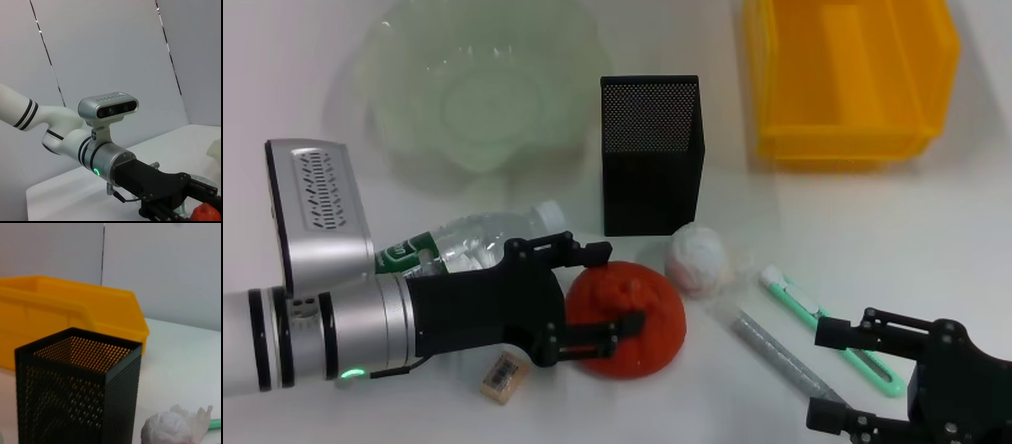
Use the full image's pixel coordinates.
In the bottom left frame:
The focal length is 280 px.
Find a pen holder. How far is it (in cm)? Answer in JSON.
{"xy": [78, 393], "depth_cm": 18.6}
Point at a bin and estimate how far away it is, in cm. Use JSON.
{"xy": [65, 315], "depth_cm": 32.9}
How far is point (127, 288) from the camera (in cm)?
80.6
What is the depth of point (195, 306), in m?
0.767
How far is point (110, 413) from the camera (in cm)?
19.8
